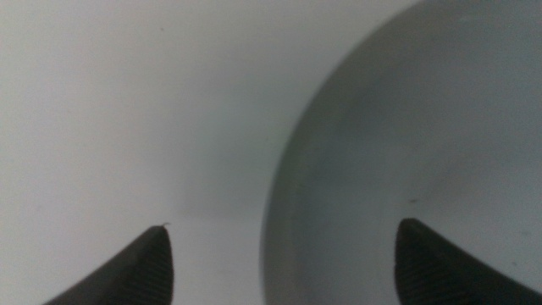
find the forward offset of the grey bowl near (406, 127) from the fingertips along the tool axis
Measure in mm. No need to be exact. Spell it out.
thirty-six millimetres
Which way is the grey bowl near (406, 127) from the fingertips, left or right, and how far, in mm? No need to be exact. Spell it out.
forty-six millimetres right
